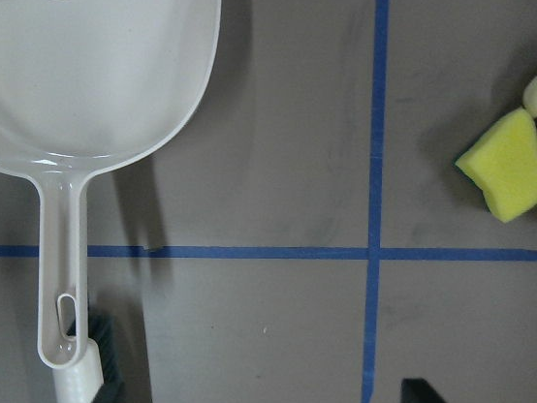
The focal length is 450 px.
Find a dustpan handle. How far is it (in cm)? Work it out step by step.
Location: (62, 195)
Edge pixels: (61, 178), (62, 368)
Apparent span = √((62 − 61)² + (368 − 178)²) = 190 px
Real span ≈ 12.8 cm
Depth = focal length × real span / apparent span = 450 × 12.8 / 190 = 30.3 cm
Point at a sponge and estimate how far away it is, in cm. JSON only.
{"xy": [501, 161], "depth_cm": 31.7}
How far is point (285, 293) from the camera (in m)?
0.37
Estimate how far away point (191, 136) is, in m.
0.36
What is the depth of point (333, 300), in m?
0.37
